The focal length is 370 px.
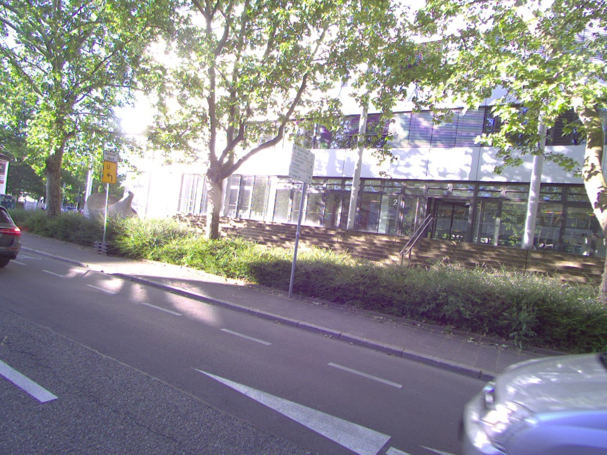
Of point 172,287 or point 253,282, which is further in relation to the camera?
point 253,282

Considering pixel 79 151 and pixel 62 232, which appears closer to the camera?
pixel 62 232

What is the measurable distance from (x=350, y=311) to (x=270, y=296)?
6.46 feet

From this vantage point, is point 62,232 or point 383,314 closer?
point 383,314

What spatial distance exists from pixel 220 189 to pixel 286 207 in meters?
14.7

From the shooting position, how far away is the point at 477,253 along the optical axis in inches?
585

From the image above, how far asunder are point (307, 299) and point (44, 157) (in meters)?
16.9

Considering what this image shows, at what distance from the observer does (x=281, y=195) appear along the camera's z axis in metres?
26.4

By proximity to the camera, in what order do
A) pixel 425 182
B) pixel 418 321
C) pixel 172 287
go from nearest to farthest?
1. pixel 418 321
2. pixel 172 287
3. pixel 425 182

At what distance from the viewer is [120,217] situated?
15675 mm

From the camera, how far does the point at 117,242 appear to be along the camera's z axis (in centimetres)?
1264

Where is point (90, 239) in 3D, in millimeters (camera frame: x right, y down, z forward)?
(-7971, 433, 13798)

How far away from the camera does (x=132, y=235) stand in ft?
41.8

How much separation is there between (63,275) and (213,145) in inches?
216

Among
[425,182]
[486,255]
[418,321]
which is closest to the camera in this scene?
[418,321]

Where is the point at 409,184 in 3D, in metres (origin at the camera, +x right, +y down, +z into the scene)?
(7.19, -2.82, 25.87)

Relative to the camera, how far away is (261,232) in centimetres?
1928

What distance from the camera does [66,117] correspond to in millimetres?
15055

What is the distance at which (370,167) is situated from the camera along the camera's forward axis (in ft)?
73.4

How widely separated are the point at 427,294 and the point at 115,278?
301 inches

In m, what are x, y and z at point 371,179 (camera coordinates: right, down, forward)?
(4.05, -2.77, 22.48)

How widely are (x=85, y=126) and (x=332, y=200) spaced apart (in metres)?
20.3

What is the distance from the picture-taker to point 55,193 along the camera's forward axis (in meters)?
16.8
